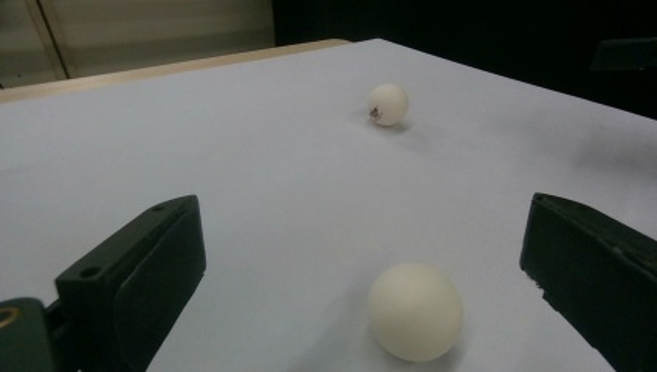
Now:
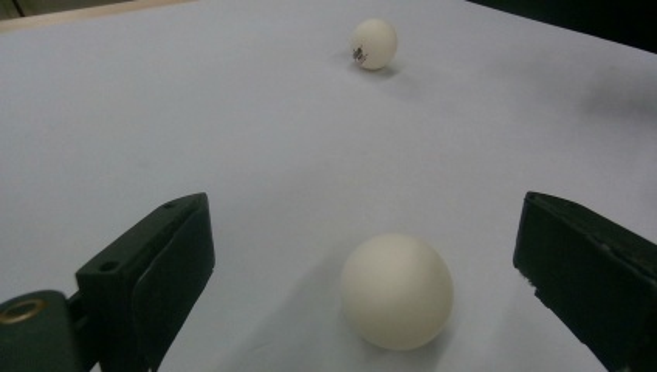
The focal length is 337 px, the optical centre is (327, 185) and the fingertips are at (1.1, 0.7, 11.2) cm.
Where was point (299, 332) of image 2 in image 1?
[330, 346]
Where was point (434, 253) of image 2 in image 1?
[446, 277]
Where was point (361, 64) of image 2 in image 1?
[377, 121]
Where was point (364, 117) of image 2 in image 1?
[380, 166]
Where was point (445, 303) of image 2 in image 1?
[456, 321]
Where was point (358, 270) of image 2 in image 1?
[379, 290]
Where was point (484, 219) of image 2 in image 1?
[492, 254]
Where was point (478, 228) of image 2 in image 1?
[486, 262]
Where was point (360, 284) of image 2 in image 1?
[384, 301]
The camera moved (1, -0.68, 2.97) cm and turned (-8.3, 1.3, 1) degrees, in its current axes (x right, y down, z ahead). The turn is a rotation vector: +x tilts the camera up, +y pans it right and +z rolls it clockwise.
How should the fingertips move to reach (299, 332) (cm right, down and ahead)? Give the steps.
Match in image 1: (330, 346)
Lens distortion: small
With the camera's turn undone = (330, 346) rotated by (8.3, -1.3, -1) degrees = (325, 290)
Parallax in y = 290 − 332 = -42 px
Pixels from centre = 290 − 185 = 105 px
Depth = (focal length × move down − pixels from centre × move ahead) / parallax = (337 × (-0.68) − 105 × 2.97) / (-42) = (-229.16 − 311.85) / (-42) = -541.01 / (-42) = 12.9 cm
Right of the camera = (x − centre x) × depth / focal length = (299 − 327) × 12.9 / 337 = -1.1 cm
Down from the camera = (y − centre y) × depth / focal length = (332 − 185) × 12.9 / 337 = 5.6 cm
From the fingertips = (right, down, depth) − fingertips = (-1.1, 5.6, 12.9) − (1.1, 0.7, 11.2) = (-2.2, 4.9, 1.7) cm
Would closing now pinch that exact spot? no
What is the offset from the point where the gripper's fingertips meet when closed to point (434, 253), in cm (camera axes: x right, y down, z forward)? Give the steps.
Match in image 1: (446, 277)
Lens distortion: small
With the camera's turn undone = (446, 277) rotated by (8.3, -1.3, -1) degrees = (435, 224)
Parallax in y = 224 − 253 = -29 px
Pixels from centre = 224 − 185 = 39 px
Depth = (focal length × move down − pixels from centre × move ahead) / parallax = (337 × (-0.68) − 39 × 2.97) / (-29) = (-229.16 − 115.83) / (-29) = -344.99 / (-29) = 11.9 cm
Right of the camera = (x − centre x) × depth / focal length = (434 − 327) × 11.9 / 337 = 3.8 cm
Down from the camera = (y − centre y) × depth / focal length = (253 − 185) × 11.9 / 337 = 2.4 cm
From the fingertips = (right, down, depth) − fingertips = (3.8, 2.4, 11.9) − (1.1, 0.7, 11.2) = (2.7, 1.7, 0.7) cm
Would closing now pinch that exact spot? no
